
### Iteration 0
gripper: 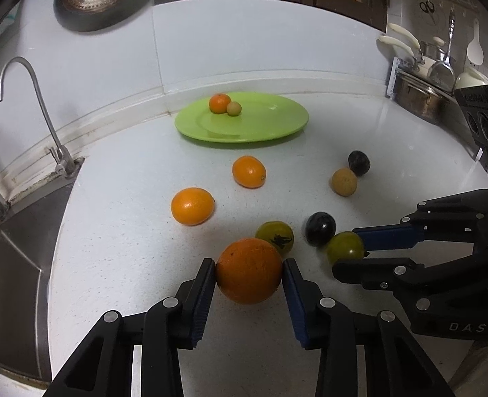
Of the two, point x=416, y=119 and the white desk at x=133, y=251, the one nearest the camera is the white desk at x=133, y=251.
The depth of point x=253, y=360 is 10.1 cm.
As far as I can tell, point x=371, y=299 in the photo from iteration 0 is 12.3 cm from the camera.

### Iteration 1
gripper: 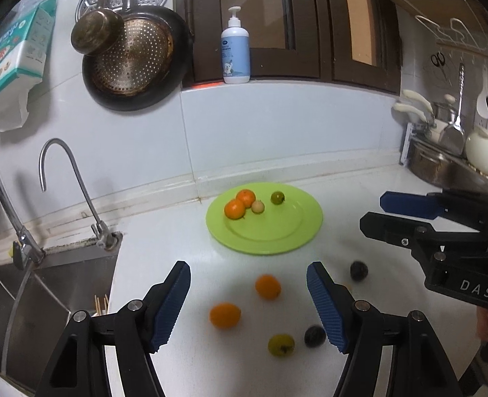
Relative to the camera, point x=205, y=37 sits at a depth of 36.3 cm.

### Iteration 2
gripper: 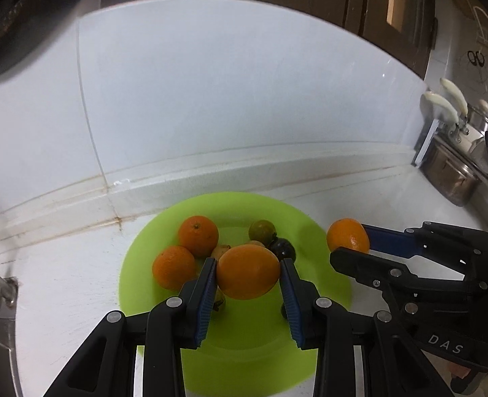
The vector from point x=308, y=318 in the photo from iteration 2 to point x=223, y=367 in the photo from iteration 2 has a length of 10.4 cm.
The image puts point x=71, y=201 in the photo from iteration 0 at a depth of 21.8 cm.
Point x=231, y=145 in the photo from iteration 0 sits 27.9 cm from the camera.
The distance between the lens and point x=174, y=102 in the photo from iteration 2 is 18.9 cm.
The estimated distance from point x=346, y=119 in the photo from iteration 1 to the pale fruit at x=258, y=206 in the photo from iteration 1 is 35.5 cm.
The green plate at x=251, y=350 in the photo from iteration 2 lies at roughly 13.4 cm from the camera.
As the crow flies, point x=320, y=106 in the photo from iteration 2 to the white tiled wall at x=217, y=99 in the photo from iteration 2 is 14.7 cm.
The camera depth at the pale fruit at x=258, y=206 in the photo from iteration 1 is 39.7 cm.
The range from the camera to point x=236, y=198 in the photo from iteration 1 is 41.8 cm.
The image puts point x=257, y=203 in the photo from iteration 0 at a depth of 19.8 cm.
